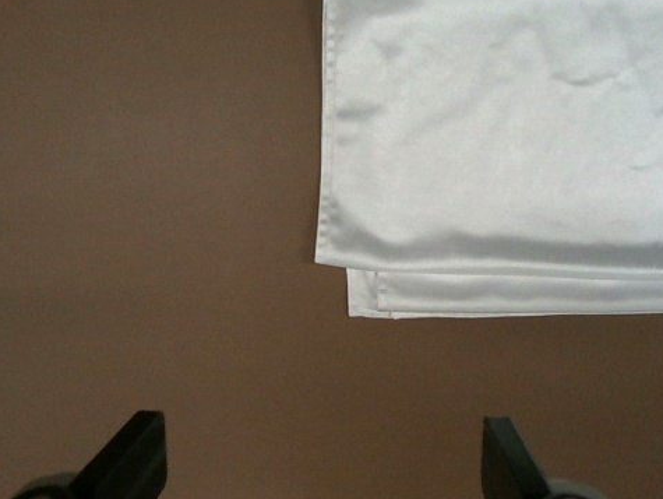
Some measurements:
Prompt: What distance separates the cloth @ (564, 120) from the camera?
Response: The photo places the cloth @ (564, 120) at a depth of 520 millimeters.

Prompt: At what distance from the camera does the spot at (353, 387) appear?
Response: Relative to the camera, the spot at (353, 387) sits at a depth of 574 millimeters.

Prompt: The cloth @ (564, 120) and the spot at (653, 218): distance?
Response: Going straight from the cloth @ (564, 120) to the spot at (653, 218) covers 133 millimeters.

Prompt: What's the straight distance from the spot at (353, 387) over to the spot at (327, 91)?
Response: A straight line from the spot at (353, 387) to the spot at (327, 91) would be 307 millimeters long.

